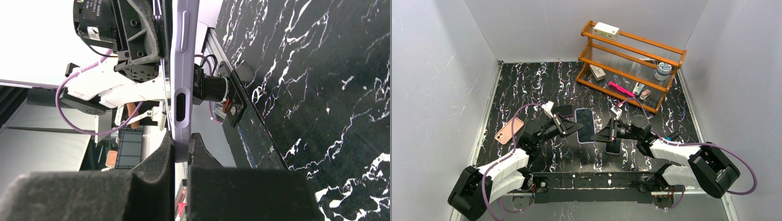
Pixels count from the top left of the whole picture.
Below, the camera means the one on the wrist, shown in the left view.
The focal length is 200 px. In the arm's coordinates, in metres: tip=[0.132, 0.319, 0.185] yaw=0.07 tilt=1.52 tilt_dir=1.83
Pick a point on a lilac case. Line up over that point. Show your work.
Lilac case: at (183, 68)
Going straight down, the gripper lands at: (357, 151)
Gap right in the picture ≈ 0.064 m (measured in the arm's xy plane; from this camera angle, the point appears left of the landing spot)
Gap up in the picture ≈ 0.008 m
Picture right, in the arm's axes = (cos(yaw), sin(yaw)) = (cos(0.07), sin(0.07)) = (0.998, 0.070)
Picture up, in the arm's axes = (-sin(yaw), cos(yaw)) = (-0.070, 0.998)
Move = gap right × picture right + gap up × picture up = 0.064 × (0.998, 0.070) + 0.008 × (-0.070, 0.998) = (0.063, 0.012) m
Target = tip + move = (0.132, 0.319) + (0.063, 0.012) = (0.195, 0.331) m
Distance to move = √(0.063² + 0.012²) = 0.064 m
Already lined up (within 0.02 m)? 0.064 ≥ 0.02, so no
